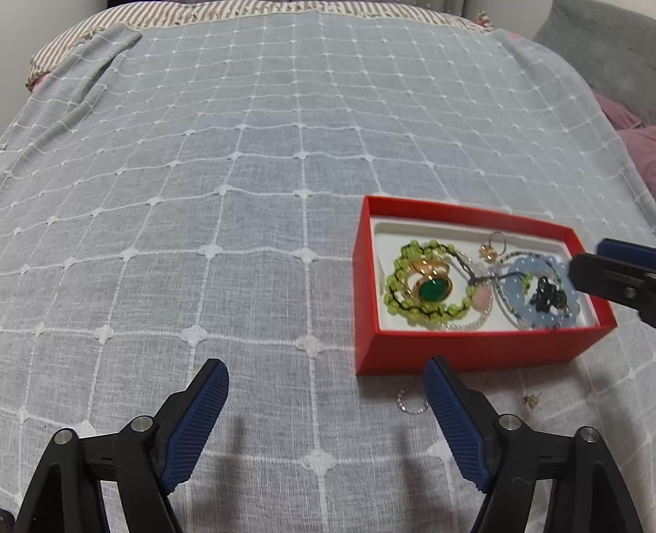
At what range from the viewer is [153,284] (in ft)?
0.578

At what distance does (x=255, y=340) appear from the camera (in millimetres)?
164

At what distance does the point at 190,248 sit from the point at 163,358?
83 mm

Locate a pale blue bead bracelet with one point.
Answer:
(521, 304)

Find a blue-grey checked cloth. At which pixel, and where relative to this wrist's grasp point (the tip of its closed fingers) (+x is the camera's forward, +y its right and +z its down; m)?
[246, 185], offset (0.111, -0.070, -0.112)

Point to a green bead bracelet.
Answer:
(396, 287)

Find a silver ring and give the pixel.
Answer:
(412, 404)

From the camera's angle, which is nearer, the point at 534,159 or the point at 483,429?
the point at 483,429

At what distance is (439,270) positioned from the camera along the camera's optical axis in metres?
0.153

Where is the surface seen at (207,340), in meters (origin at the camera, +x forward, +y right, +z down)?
(0.160, -0.070, 0.039)

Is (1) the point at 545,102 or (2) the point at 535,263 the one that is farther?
(1) the point at 545,102

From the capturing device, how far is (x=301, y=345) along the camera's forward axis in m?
0.165

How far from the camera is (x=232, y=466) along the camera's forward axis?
4.76 inches

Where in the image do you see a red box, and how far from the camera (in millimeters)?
(463, 353), 136 millimeters

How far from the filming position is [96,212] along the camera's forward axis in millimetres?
210

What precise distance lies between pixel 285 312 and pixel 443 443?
12.2cm

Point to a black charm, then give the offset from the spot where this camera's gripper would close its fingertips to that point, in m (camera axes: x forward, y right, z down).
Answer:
(547, 293), offset (0.013, 0.136, -0.023)

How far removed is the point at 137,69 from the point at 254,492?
0.675 metres

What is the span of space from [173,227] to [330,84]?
34.8 cm

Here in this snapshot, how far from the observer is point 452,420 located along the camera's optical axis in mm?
79

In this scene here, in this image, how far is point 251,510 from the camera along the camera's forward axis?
0.354ft

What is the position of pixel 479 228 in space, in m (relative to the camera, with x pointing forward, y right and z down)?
(0.176, 0.101, -0.030)

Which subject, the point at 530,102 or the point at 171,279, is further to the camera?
the point at 530,102
